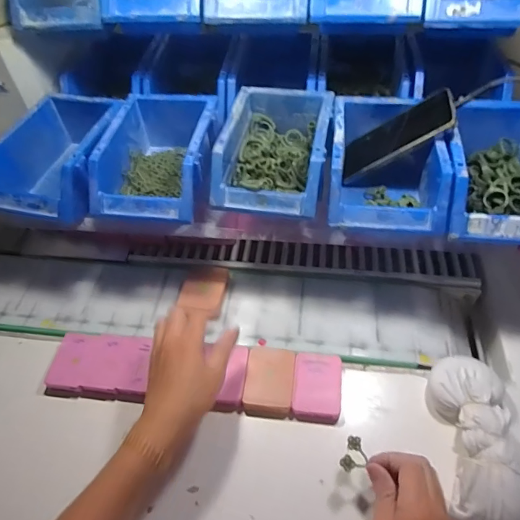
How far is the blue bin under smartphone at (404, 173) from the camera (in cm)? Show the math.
Edges: (391, 97), (392, 234)
Real span across the line of sight ≈ 16.0 cm
Apparent span = √((392 - 391)² + (234 - 97)²) = 137 px
Focal length ≈ 420 px
Distance from the camera = focal length × real span / apparent span = 420 × 16.0 / 137 = 49.1 cm
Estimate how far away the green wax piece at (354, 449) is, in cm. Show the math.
Edges: (349, 435), (349, 472)
Real span across the line of sight ≈ 3.5 cm
Apparent span = 472 - 435 = 37 px
Distance from the camera = focal length × real span / apparent span = 420 × 3.5 / 37 = 39.7 cm
